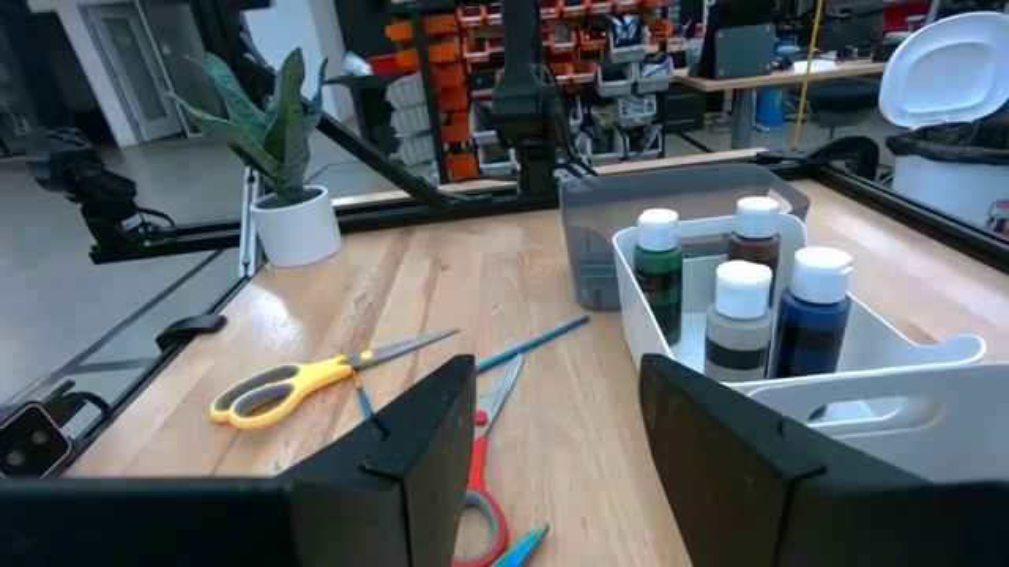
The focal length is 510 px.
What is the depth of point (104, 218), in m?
0.685
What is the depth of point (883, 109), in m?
1.864
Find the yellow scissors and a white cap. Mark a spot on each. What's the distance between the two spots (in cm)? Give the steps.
Yellow scissors: at (275, 391), depth ≈ 38.6 cm
White cap: at (822, 273), depth ≈ 26.4 cm
Difference in the image plane ≈ 35.2 cm
Depth difference = 38.6 − 26.4 = 12.2 cm
Straight-line distance = √(difference in the image plane² + depth difference²) = √(35.2² + 12.2²) = 37.3 cm
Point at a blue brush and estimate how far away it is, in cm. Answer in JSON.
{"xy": [579, 322], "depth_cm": 42.8}
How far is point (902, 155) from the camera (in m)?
1.735
